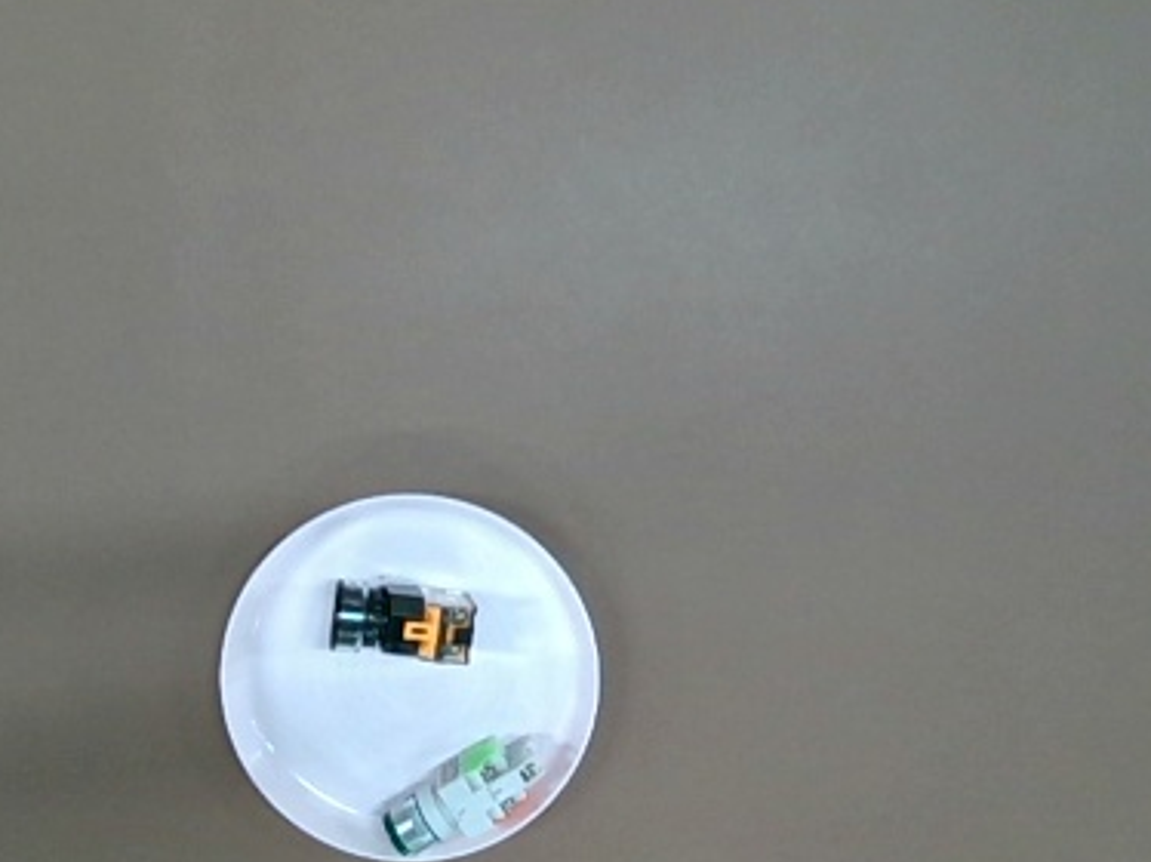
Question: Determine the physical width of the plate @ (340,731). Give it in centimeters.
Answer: I'd say 18.2 centimetres.

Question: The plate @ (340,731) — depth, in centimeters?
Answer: Approximately 59.8 centimetres.

